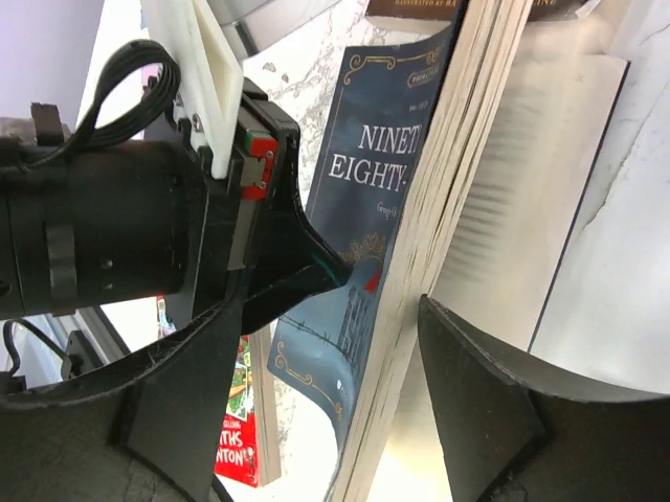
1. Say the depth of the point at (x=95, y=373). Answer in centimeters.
8.3 cm
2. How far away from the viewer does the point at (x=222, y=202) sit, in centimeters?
11.7 cm
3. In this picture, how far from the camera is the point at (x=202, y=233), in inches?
4.7 in
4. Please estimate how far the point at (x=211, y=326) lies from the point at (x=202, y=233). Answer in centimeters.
2.7 cm
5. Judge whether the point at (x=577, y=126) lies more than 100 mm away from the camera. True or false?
True
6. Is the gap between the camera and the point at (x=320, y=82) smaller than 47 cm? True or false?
True
